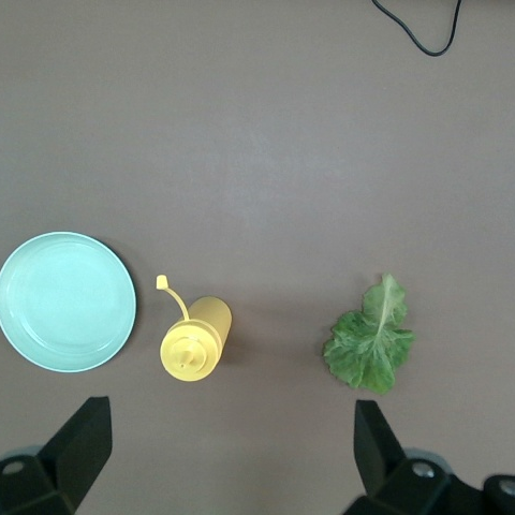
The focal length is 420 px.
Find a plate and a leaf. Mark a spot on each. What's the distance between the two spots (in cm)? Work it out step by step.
Plate: at (64, 292), depth ~ 58.8 cm
Leaf: at (365, 351), depth ~ 58.2 cm
Difference in the image plane ~ 43.3 cm
Depth difference = 58.8 - 58.2 = 0.6 cm
Distance = sqrt(difference in the image plane**2 + depth difference**2) = sqrt(43.3**2 + 0.6**2) = 43.3 cm
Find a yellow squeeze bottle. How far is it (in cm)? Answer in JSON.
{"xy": [193, 342], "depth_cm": 42.5}
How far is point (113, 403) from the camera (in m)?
0.611
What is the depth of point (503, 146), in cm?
57.0
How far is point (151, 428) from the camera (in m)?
0.613
